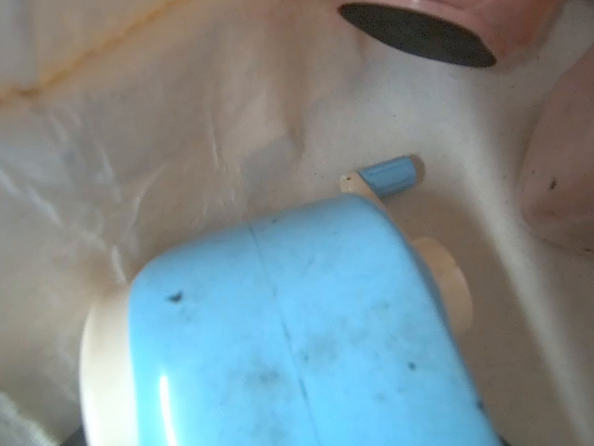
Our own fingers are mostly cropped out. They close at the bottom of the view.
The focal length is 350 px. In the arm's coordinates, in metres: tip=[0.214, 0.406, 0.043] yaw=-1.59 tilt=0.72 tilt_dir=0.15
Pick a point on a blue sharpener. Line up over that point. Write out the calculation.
Blue sharpener: pixel (315, 381)
Spot straight below the gripper: (281, 428)
Error right in the picture ≈ 0.011 m
Error up in the picture ≈ 0.017 m
Picture right, in the arm's axes = (cos(yaw), sin(yaw)) = (cos(-1.59), sin(-1.59)) = (-0.019, -1.000)
Picture up, in the arm's axes = (-sin(yaw), cos(yaw)) = (1.000, -0.019)
Move = error right * picture right + error up * picture up = 0.011 * (-0.019, -1.000) + 0.017 * (1.000, -0.019) = (0.017, -0.011) m
New position = tip + move = (0.214, 0.406) + (0.017, -0.011) = (0.231, 0.395) m
Length of the move = sqrt(0.017^2 + (-0.011)^2) = 0.02025 m
Lined up to begin with (within 0.02 m)? 0.02025 >= 0.02, so no
